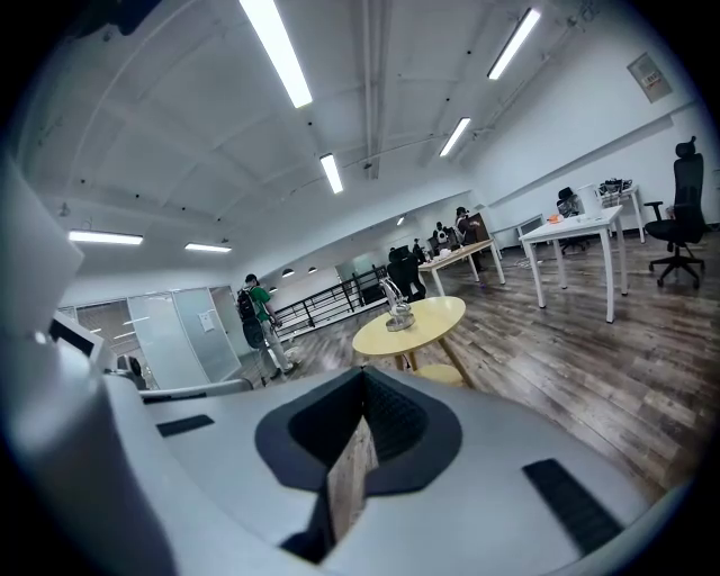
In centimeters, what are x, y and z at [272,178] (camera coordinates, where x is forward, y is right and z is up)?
(313.5, -196.5, 232.0)

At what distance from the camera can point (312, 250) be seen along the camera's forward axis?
15.102 ft

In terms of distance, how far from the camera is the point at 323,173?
3.648m

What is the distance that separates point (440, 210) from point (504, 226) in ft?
6.971

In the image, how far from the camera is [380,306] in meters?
4.482

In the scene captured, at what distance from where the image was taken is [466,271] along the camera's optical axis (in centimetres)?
401.3

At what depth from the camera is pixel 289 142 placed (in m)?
2.412

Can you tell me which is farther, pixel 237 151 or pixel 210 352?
pixel 210 352

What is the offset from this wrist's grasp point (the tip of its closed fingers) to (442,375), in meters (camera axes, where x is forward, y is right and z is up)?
(0.799, 0.494, -0.502)

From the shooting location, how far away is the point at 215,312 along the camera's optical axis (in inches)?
146.25

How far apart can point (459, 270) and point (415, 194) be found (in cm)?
248.8

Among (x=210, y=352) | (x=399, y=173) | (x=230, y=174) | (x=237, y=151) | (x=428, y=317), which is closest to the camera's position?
(x=428, y=317)

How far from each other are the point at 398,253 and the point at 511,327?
152.8cm

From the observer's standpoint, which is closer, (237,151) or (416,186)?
(237,151)

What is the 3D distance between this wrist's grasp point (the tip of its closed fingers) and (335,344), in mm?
3087

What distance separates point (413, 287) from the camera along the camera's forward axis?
2270mm

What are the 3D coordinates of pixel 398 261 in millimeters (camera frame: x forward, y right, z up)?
(2153, 470, 288)

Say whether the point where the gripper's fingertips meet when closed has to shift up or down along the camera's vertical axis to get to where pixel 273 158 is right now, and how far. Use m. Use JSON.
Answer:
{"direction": "up", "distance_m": 2.484}

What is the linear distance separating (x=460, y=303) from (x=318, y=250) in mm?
4464

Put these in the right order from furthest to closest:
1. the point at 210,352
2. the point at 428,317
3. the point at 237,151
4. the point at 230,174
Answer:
the point at 210,352, the point at 230,174, the point at 237,151, the point at 428,317

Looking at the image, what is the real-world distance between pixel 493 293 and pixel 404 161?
12.915ft

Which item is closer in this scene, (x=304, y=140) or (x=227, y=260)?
(x=304, y=140)

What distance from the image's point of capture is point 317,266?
5415 mm

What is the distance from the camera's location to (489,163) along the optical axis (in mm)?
3194

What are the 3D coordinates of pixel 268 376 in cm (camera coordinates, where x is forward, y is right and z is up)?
(256.7, -166.0, -163.5)

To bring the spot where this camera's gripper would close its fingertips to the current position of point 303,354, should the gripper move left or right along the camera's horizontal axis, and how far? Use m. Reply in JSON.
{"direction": "left", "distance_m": 1.141}

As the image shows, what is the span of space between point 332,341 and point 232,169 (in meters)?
3.877
